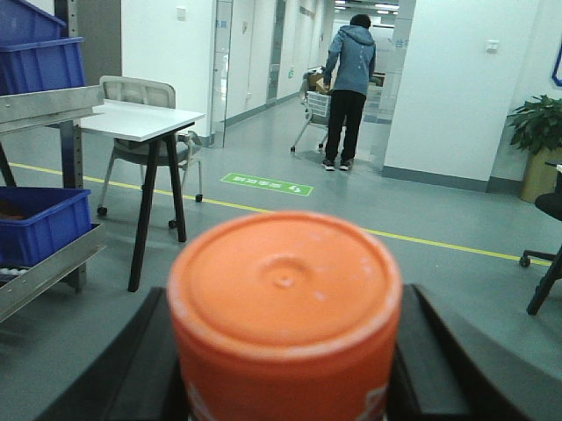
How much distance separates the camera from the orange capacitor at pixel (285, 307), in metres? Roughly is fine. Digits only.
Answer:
0.08
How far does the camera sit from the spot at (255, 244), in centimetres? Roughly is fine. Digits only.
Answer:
9
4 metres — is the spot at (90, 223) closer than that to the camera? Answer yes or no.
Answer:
yes
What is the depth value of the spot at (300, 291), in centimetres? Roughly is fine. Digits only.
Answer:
8
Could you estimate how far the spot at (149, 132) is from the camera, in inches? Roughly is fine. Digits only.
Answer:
70
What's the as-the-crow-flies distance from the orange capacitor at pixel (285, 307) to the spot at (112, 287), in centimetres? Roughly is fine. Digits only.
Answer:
214
